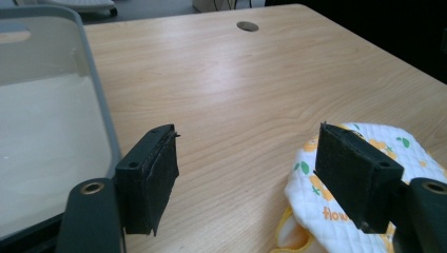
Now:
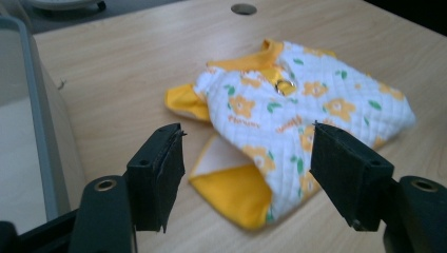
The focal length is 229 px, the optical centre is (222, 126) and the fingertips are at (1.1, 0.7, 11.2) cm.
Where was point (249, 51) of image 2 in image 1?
[249, 59]
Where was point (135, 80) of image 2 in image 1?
[152, 71]
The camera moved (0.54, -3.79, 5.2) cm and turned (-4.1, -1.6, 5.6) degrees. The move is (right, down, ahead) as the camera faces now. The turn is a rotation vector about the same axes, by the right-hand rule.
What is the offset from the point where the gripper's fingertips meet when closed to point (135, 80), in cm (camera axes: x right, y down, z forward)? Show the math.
Match in image 1: (152, 71)
Lens distortion: small
With the camera's turn undone = (152, 71) rotated by (4.1, 1.6, -5.6) degrees = (152, 61)
Shift in y = 61 − 80 = -19 px
Pixels from centre = 61 − 126 = -65 px
Depth = (focal length × move down − pixels from centre × move ahead) / shift = (229 × (-3.79) − (-65) × 5.2) / (-19) = (-867.91 − (-338)) / (-19) = -529.91 / (-19) = 27.9 cm
Right of the camera = (x − centre x) × depth / focal length = (135 − 222) × 27.9 / 229 = -10.6 cm
Down from the camera = (y − centre y) × depth / focal length = (80 − 126) × 27.9 / 229 = -5.6 cm
From the fingertips = (right, down, depth) − fingertips = (-10.6, -5.6, 27.9) − (1.1, 0.7, 11.2) = (-11.7, -6.3, 16.7) cm
Between the fingers? no
